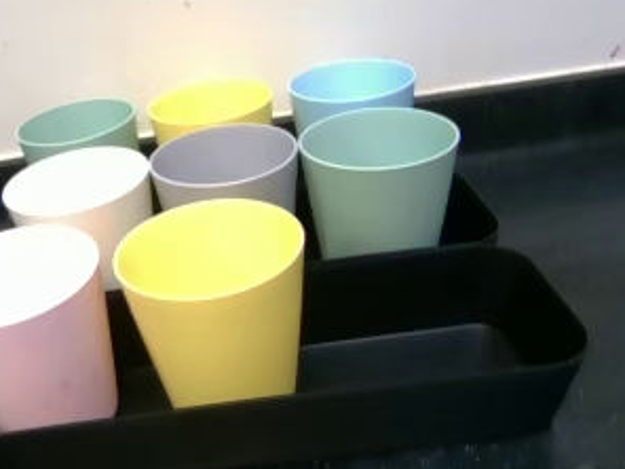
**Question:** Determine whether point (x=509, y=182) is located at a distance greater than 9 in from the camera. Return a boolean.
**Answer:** True

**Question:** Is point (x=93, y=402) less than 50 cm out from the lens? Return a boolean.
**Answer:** True

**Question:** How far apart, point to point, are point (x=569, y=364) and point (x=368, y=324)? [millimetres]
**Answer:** 100 mm

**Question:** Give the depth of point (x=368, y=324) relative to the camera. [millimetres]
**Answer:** 347 mm

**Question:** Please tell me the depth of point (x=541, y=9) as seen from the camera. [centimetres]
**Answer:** 48.8 cm

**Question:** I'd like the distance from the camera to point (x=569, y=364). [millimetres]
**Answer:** 273 mm

